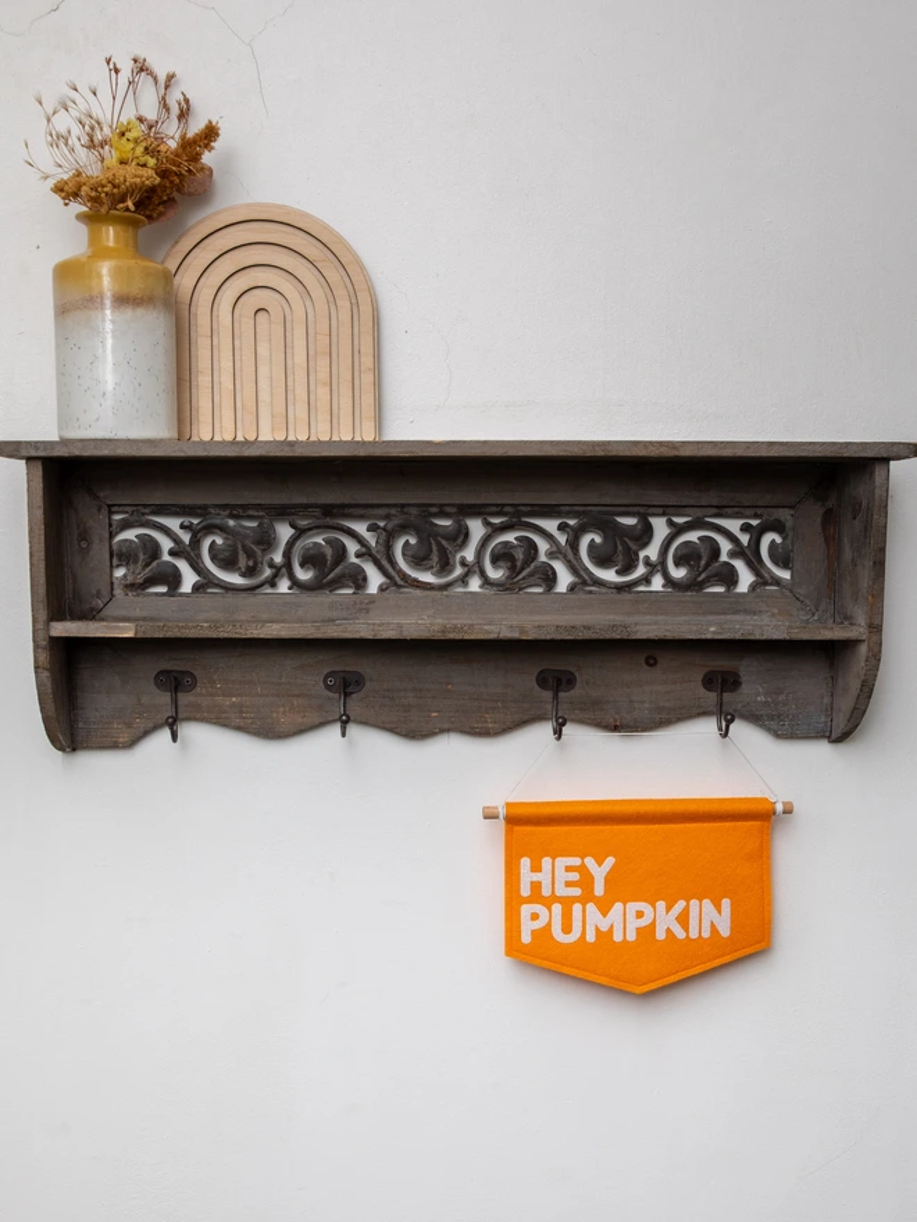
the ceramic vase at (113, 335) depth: 1.36 meters
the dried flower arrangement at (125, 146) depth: 1.36 meters
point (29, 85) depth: 1.43 meters
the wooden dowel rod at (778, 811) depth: 1.47 meters
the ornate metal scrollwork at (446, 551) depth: 1.45 meters
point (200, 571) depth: 1.45 meters
